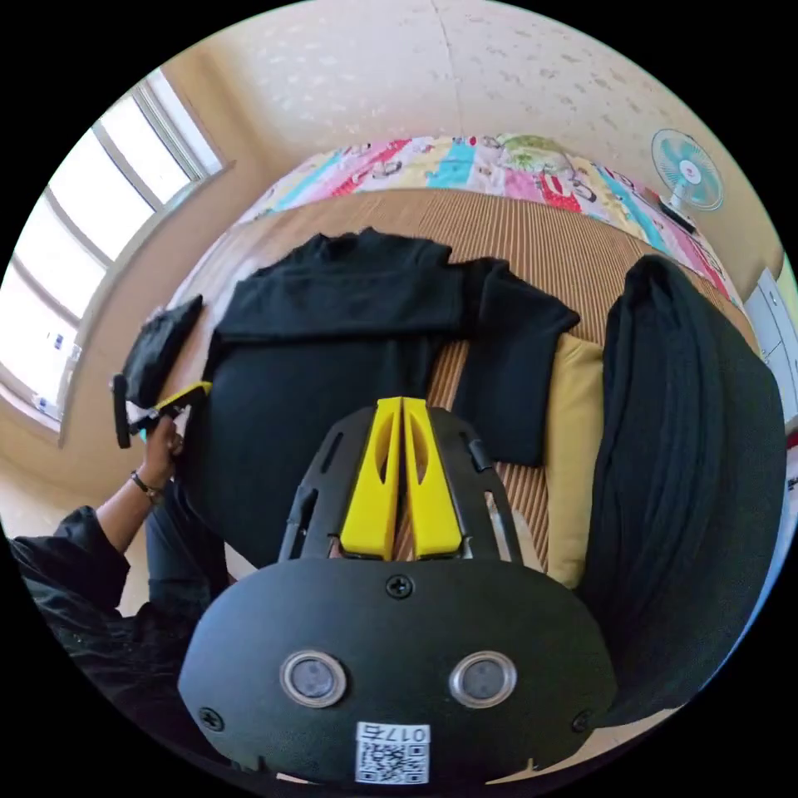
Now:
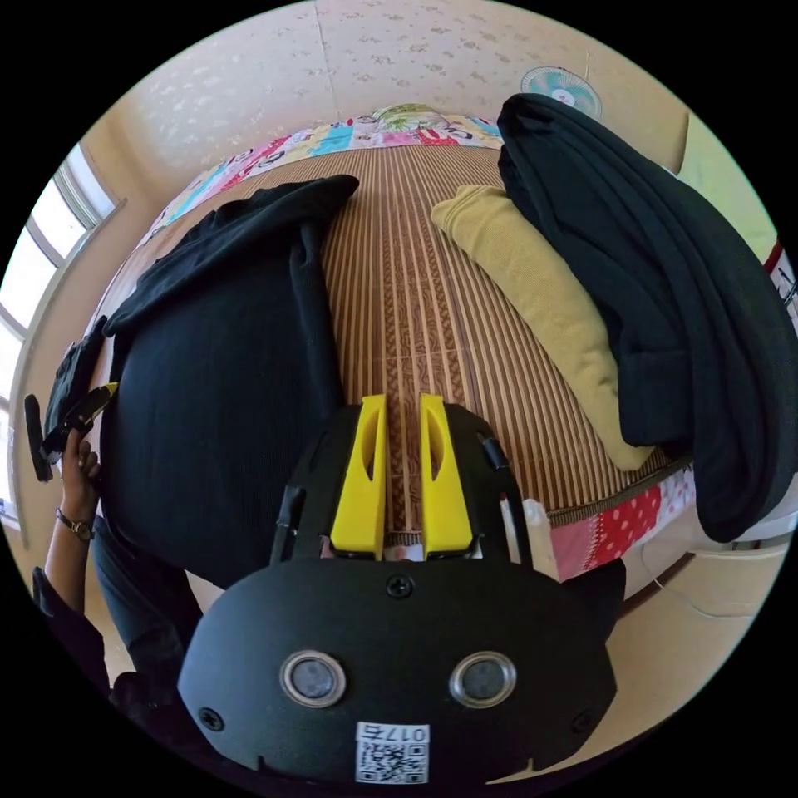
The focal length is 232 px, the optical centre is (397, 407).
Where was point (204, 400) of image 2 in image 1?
[294, 463]
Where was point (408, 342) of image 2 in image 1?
hidden
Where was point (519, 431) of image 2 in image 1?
hidden
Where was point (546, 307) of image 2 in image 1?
[561, 511]
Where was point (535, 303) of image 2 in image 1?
[556, 502]
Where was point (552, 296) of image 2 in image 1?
[568, 508]
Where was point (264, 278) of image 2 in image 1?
[359, 374]
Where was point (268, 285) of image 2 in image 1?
[360, 385]
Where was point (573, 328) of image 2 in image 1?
[567, 539]
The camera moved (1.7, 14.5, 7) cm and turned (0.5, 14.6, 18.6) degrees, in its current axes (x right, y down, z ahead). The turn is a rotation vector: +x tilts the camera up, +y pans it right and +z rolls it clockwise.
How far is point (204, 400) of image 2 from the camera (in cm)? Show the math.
Same point in image 1: (294, 463)
Lens distortion: too large to triangulate
Depth by eye ≈ 19.4 cm
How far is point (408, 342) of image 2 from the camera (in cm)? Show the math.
Same point in image 1: hidden, so can't triangulate
Depth by eye ≈ 20.6 cm
